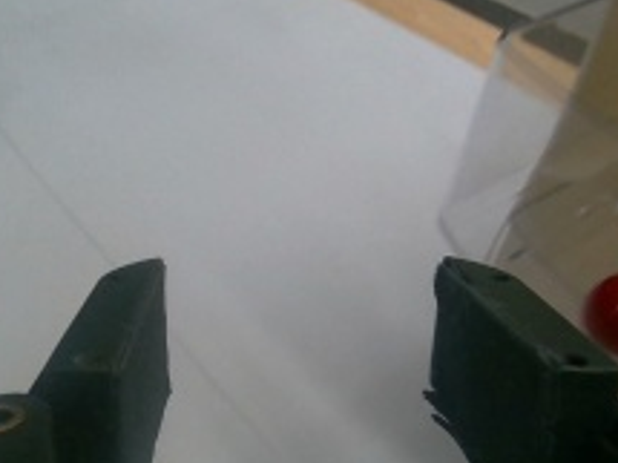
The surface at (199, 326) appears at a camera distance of 0.282 m.
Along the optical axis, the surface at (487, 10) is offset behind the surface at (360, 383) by 1.615 m.
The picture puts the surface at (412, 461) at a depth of 0.248 m.
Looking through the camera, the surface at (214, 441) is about 0.243 m away.
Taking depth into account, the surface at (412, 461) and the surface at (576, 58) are 0.157 m apart.
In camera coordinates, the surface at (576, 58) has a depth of 0.182 m.
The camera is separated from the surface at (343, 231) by 0.335 m.
